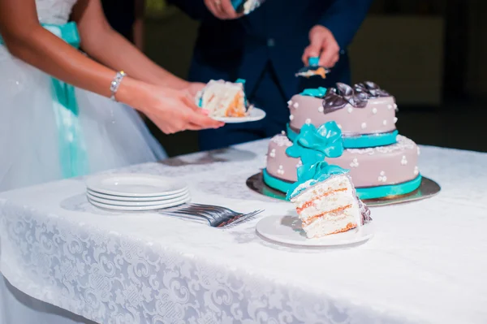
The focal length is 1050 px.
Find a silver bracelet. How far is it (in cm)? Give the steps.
Pixel: (116, 84)
Endpoints: (111, 99), (121, 71)
Size in pixels = sqrt((121 - 111)**2 + (99 - 71)**2) = 30 px
True size ~ 5.8 cm
Depth = focal length * true size / size in pixels = 1050 * 5.8 / 30 = 203.0 cm
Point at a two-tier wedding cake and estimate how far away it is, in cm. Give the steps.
Pixel: (359, 140)
Endpoints: (275, 136), (418, 153)
Size in pixels = sqrt((418 - 275)**2 + (153 - 136)**2) = 144 px
True size ~ 24.4 cm
Depth = focal length * true size / size in pixels = 1050 * 24.4 / 144 = 177.9 cm
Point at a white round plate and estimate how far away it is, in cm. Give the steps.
Pixel: (299, 236)
Endpoints: (256, 228), (370, 238)
Size in pixels = sqrt((370 - 256)**2 + (238 - 228)**2) = 114 px
True size ~ 16.7 cm
Depth = focal length * true size / size in pixels = 1050 * 16.7 / 114 = 153.8 cm
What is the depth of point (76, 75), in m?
2.02
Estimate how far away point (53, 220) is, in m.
1.66
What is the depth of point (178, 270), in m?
1.50
